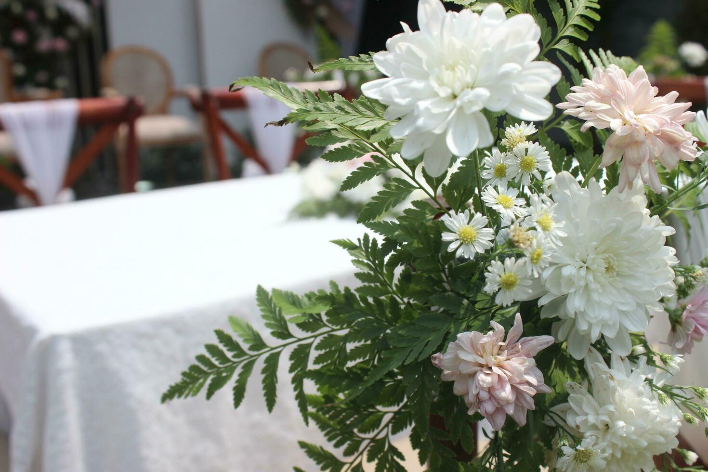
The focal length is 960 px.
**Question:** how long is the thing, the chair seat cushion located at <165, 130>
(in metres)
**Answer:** 0.402 metres

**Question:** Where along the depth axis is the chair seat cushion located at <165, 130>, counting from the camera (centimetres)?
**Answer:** 477.0 centimetres

